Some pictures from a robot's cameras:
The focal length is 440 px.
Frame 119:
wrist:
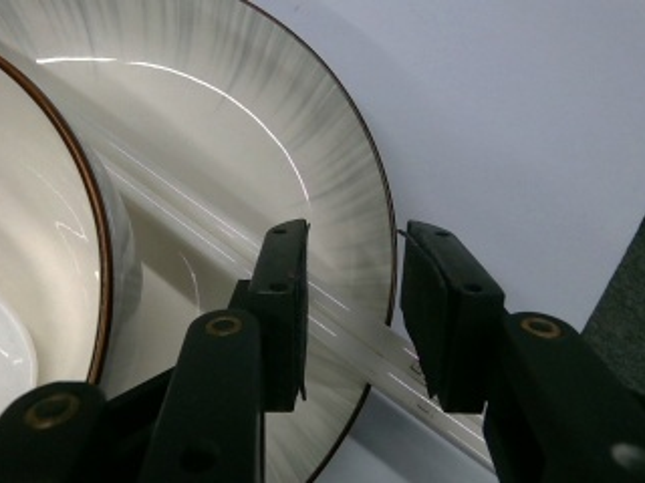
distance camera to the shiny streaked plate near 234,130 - 0.144 m
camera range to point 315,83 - 0.134 m
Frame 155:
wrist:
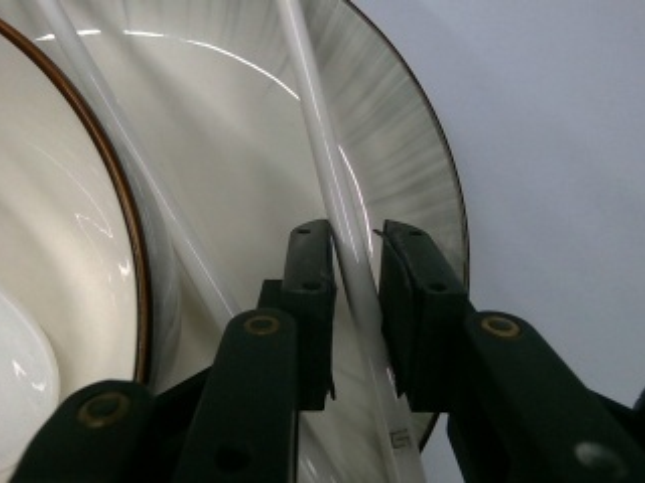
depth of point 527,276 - 0.143 m
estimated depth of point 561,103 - 0.152 m
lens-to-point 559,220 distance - 0.146 m
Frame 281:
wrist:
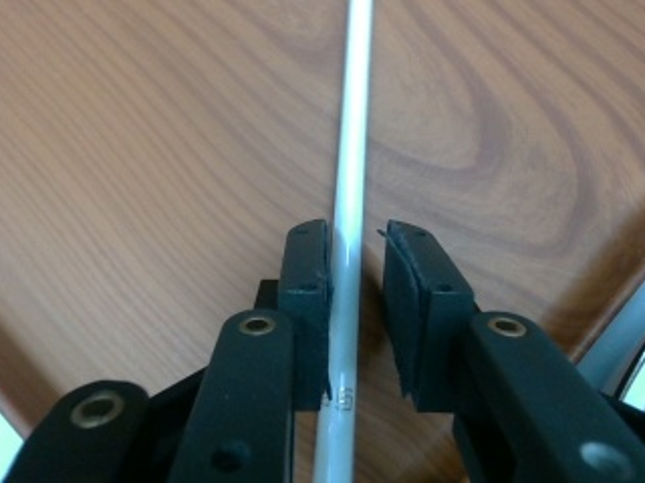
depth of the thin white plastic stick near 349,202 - 0.114 m
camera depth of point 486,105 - 0.126 m
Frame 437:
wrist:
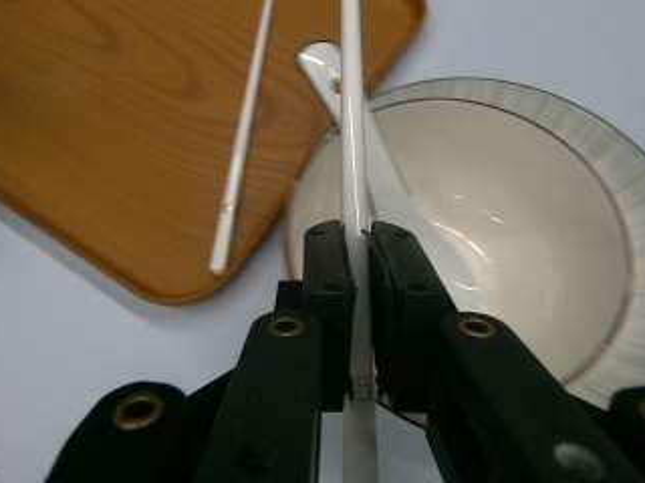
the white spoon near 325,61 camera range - 0.163 m
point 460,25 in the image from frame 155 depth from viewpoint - 0.152 m
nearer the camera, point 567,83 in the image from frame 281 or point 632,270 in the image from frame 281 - point 632,270 in the image from frame 281
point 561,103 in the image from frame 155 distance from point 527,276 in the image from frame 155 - 0.062 m
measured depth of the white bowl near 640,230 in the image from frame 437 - 0.197 m
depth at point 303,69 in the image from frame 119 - 0.134 m
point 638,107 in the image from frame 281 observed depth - 0.129 m
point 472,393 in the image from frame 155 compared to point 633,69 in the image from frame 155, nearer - point 472,393 in the image from frame 155
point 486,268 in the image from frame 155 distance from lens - 0.143 m
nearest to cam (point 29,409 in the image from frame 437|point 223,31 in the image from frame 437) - point 29,409 in the image from frame 437
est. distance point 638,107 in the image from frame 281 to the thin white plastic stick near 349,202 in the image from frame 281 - 0.092 m
